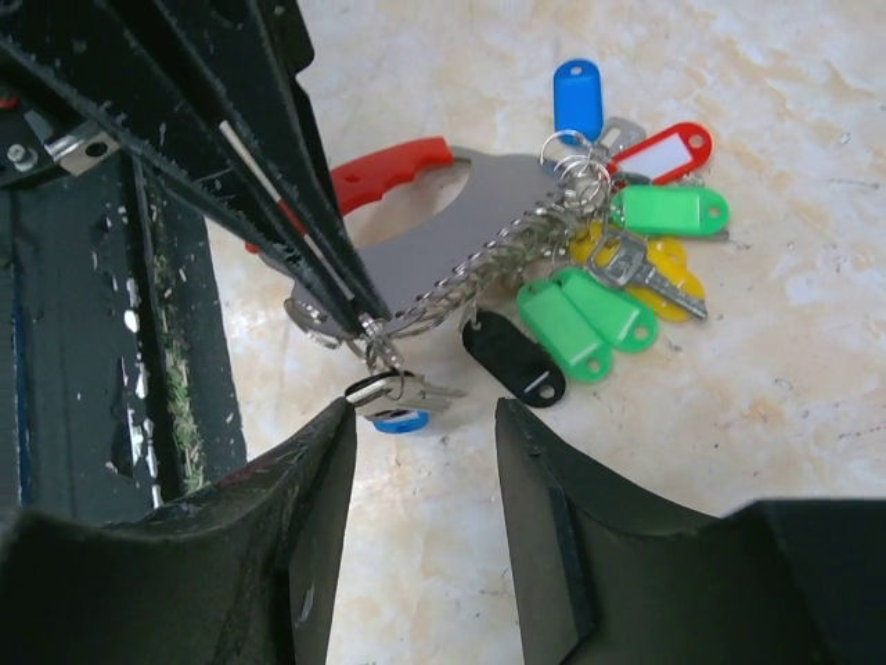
Find the true width of the blue tag at (576,76). Answer in centimetres.

around 2.1 centimeters

Estimate the camera's range to the metal key at (382,395). Answer in centimetres.

around 15.5 centimeters

How far off is the blue tag at (576,76) from whoever took this picture (centimetres)?

around 25.0 centimeters

